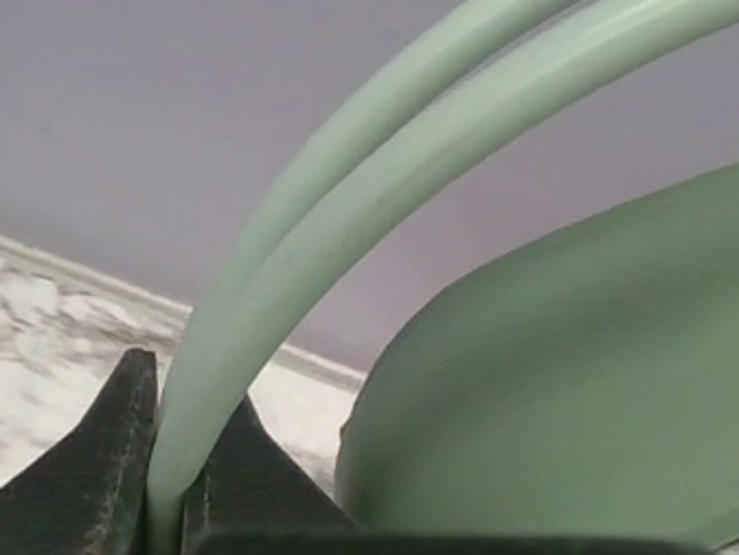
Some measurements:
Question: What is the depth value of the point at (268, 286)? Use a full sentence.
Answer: In camera coordinates, the point at (268, 286) has a depth of 0.090 metres.

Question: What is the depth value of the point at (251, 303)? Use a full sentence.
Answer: In camera coordinates, the point at (251, 303) has a depth of 0.091 metres.

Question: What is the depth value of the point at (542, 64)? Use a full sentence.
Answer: In camera coordinates, the point at (542, 64) has a depth of 0.081 metres.

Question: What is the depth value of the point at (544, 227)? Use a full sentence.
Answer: In camera coordinates, the point at (544, 227) has a depth of 0.569 metres.

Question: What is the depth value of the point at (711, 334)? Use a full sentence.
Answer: In camera coordinates, the point at (711, 334) has a depth of 0.101 metres.

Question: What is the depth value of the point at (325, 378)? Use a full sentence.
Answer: In camera coordinates, the point at (325, 378) has a depth of 0.703 metres.

